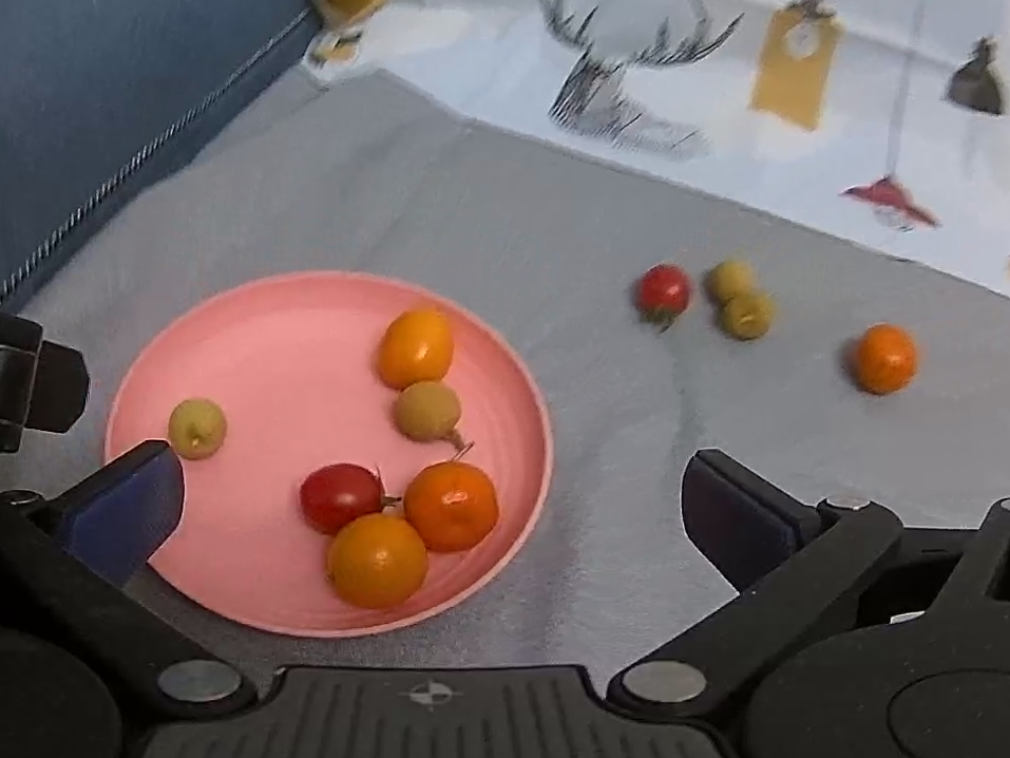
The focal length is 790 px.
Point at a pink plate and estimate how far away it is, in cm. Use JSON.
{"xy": [252, 374], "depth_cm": 37.8}
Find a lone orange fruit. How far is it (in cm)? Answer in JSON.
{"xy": [885, 358], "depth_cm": 38.2}
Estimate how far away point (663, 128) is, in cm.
57.6
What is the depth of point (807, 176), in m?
0.54
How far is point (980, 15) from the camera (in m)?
0.52
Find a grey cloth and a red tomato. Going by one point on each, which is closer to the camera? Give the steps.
Grey cloth: at (611, 215), depth ≈ 49.9 cm
Red tomato: at (342, 495), depth ≈ 31.0 cm
Compare the depths: 31.0 < 49.9
Closer: red tomato
